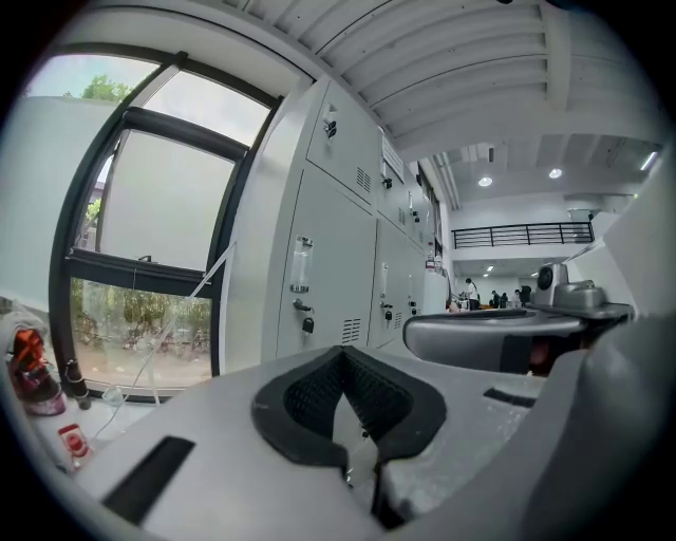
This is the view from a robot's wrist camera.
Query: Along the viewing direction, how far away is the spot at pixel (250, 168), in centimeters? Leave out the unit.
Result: 80.3
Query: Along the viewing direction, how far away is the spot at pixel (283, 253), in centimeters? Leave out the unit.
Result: 27.4
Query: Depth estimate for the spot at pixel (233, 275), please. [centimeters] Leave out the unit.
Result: 46.8
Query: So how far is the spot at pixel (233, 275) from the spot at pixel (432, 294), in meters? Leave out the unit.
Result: 1.038
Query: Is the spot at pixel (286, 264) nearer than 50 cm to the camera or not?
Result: yes
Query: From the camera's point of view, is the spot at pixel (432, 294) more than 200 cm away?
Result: no
